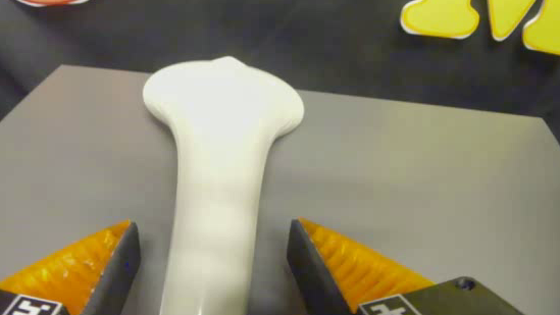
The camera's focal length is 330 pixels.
Along the optical axis, the point at (227,35) is offset behind the desk at pixel (424,186) by eighteen centimetres.
From the viewpoint of this photo, the point at (30,164) is fifteen centimetres away.
The segment joining the point at (98,253) and the desk at pixel (424,186) has a length of seventeen centimetres.
Looking at the point at (364,112) and the point at (233,15), the one further back is the point at (233,15).
